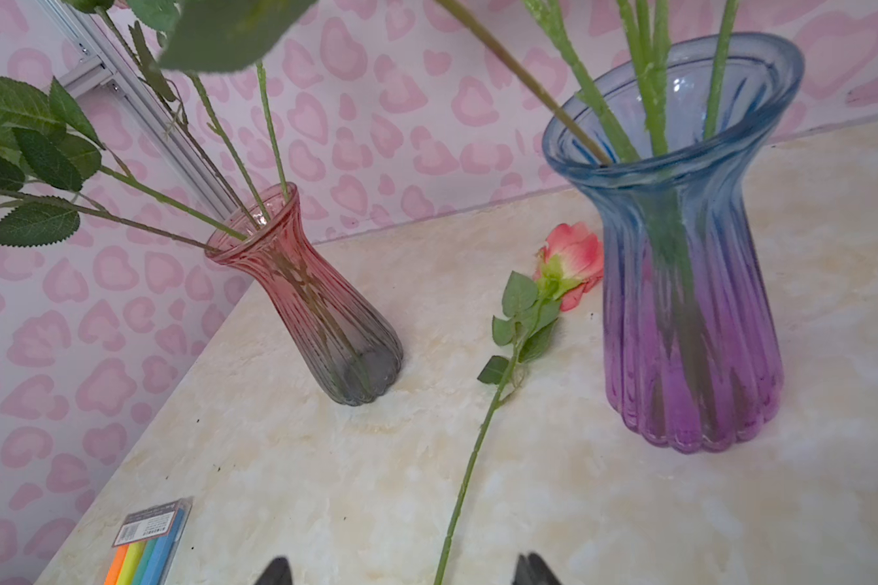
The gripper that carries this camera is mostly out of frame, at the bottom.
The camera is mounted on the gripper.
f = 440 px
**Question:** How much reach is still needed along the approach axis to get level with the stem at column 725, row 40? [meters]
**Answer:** It's 0.169 meters.

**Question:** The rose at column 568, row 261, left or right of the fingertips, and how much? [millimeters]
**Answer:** It's 166 millimeters right.

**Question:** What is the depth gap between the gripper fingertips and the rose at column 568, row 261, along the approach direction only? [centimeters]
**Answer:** Approximately 34.4 centimeters.

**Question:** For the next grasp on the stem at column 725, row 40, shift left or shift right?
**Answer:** right

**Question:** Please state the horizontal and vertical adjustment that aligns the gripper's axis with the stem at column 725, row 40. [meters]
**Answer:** Move the gripper 0.149 meters right and 0.108 meters up.

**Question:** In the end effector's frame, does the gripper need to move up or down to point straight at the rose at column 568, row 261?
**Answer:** For pointing at the rose at column 568, row 261, the required vertical shift in gripper coordinates is down.

